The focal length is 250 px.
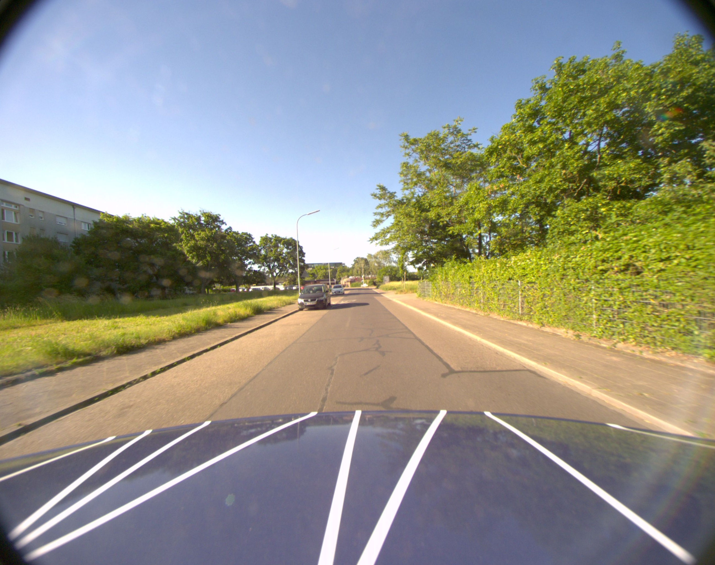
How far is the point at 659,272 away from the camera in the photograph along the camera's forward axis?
4.25 metres

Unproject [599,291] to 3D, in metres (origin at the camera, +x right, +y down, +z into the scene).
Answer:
(5.09, 0.13, 5.32)

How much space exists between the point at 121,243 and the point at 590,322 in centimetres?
4952

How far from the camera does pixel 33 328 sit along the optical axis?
10.5 meters

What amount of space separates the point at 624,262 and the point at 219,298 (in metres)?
29.1

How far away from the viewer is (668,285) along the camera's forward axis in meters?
4.10

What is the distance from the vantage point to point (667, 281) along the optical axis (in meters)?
4.18

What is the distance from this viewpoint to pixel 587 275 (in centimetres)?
557

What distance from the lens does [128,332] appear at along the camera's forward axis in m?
8.64

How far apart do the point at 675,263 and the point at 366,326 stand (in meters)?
7.55

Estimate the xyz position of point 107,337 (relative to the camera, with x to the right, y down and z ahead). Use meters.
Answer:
(-7.69, 1.60, 7.69)

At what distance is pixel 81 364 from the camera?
5.48 metres

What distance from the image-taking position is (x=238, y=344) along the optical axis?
25.2 ft

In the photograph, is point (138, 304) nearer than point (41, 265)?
Yes

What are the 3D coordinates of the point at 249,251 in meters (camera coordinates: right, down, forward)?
(-26.20, -8.12, 60.10)

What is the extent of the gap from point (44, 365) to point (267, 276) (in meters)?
55.5

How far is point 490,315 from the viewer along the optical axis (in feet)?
32.3

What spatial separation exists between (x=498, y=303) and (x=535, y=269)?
2314 millimetres

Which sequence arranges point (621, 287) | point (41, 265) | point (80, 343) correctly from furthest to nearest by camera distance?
point (41, 265) → point (80, 343) → point (621, 287)

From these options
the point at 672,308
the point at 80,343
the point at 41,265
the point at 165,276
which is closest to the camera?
the point at 672,308

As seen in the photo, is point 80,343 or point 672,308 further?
point 80,343

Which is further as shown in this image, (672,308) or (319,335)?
(319,335)

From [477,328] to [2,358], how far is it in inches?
479
